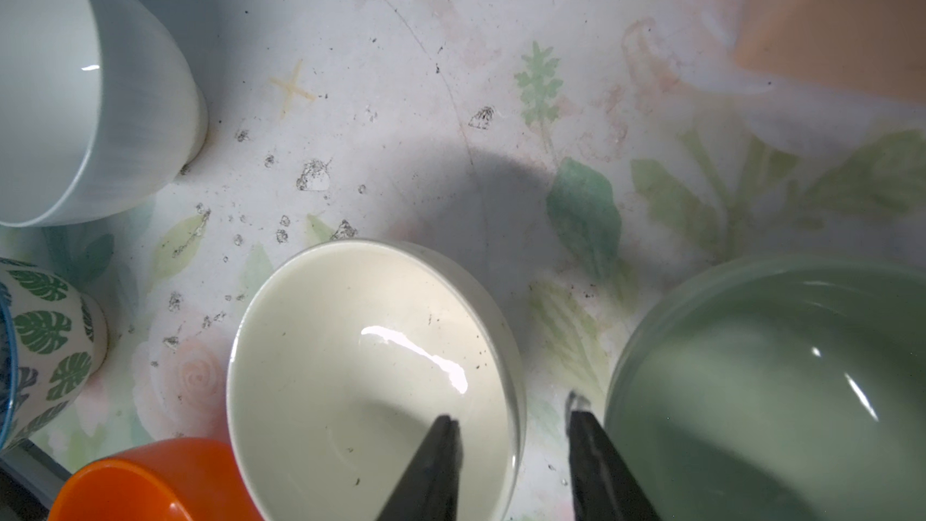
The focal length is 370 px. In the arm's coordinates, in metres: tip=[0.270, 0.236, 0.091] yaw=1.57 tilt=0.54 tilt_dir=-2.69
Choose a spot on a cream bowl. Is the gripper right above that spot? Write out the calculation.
Cream bowl: pixel (367, 385)
Spot straight below the gripper: (547, 336)
Error right in the image ≈ -0.091 m
Error up in the image ≈ -0.028 m
Image right, in the arm's axes = (cos(yaw), sin(yaw)) = (cos(1.57), sin(1.57)) = (0.001, 1.000)
Image up, in the arm's axes = (-sin(yaw), cos(yaw)) = (-1.000, 0.001)
Move = error right * image right + error up * image up = -0.091 * (0.001, 1.000) + (-0.028) * (-1.000, 0.001) = (0.028, -0.091) m
Goal = tip + move = (0.270, 0.236) + (0.028, -0.091) = (0.298, 0.145) m
Length of the move = sqrt(0.028^2 + (-0.091)^2) = 0.095 m
Lined up (within 0.02 m)? 0.095 >= 0.02, so no
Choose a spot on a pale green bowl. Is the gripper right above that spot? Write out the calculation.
Pale green bowl: pixel (824, 390)
Spot straight below the gripper: (547, 336)
Error right in the image ≈ 0.104 m
Error up in the image ≈ -0.008 m
Image right, in the arm's axes = (cos(yaw), sin(yaw)) = (cos(1.57), sin(1.57)) = (0.001, 1.000)
Image up, in the arm's axes = (-sin(yaw), cos(yaw)) = (-1.000, 0.001)
Move = error right * image right + error up * image up = 0.104 * (0.001, 1.000) + (-0.008) * (-1.000, 0.001) = (0.008, 0.104) m
Goal = tip + move = (0.270, 0.236) + (0.008, 0.104) = (0.278, 0.340) m
Length of the move = sqrt(0.008^2 + 0.104^2) = 0.104 m
Lined up (within 0.02 m)? 0.104 >= 0.02, so no
